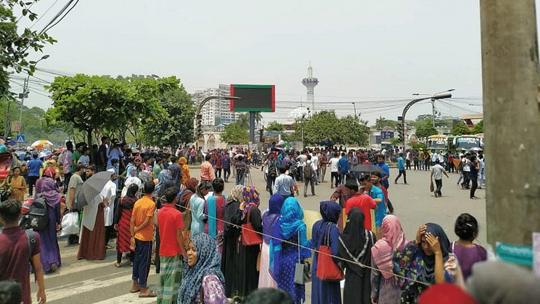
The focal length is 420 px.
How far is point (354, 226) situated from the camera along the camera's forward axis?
4430 mm

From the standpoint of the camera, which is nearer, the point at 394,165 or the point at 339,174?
the point at 339,174

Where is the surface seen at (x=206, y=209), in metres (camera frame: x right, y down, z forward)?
(-0.97, 0.87, 6.34)

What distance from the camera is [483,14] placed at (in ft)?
6.84

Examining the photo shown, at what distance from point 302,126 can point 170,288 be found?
57.5m

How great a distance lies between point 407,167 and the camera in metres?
34.6

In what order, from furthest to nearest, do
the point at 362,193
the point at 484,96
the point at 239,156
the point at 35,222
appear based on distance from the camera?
the point at 239,156, the point at 362,193, the point at 35,222, the point at 484,96

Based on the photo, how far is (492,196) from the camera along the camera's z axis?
1.96m

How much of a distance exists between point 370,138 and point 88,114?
229 feet

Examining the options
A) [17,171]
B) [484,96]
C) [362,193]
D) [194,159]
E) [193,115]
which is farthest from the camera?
[193,115]

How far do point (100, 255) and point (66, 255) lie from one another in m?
0.86

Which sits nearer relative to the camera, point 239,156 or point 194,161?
point 239,156

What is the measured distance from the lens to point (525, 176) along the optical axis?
1.88m

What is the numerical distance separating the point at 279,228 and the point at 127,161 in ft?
30.0

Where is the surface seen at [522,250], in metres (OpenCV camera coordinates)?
(1.13, 0.44, 1.87)

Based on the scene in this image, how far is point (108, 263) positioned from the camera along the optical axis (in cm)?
784

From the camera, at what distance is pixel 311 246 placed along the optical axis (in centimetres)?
521

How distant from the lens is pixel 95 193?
7762 mm

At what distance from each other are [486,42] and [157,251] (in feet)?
19.3

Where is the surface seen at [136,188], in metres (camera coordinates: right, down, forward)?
(-2.31, 0.63, 7.21)

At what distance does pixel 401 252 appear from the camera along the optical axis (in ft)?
12.6

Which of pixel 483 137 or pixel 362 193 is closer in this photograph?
pixel 483 137

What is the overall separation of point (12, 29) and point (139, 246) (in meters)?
6.27
